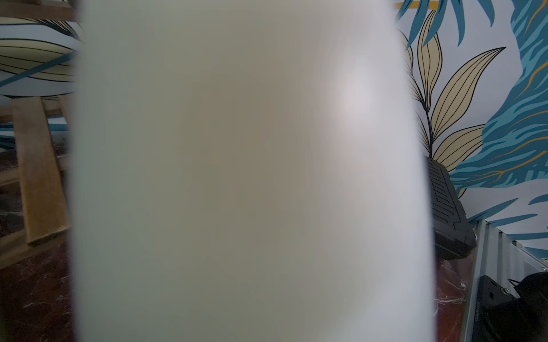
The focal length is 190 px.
**How far is the surface at (469, 145) from me, looking through this camera?**
51.3 cm

**Work out how far the surface at (54, 286) is from the camera's viewpoint.**
23.9 cm

**distance camera the surface at (499, 59)**
43.1 cm

**Identify the one closer to the camera: the surface at (446, 89) or the surface at (497, 27).**
The surface at (497, 27)

**What's the 3D distance the surface at (463, 32) to the surface at (446, 89)?**
12.0 cm

**If I'm looking through this camera, how far away is the surface at (456, 55)?**
47.7 cm

**Work out how far the surface at (463, 32) is from the camera's viewpoint.**
45.7 cm

**How far from the surface at (499, 59) is the surface at (456, 55)?**
7.8 cm

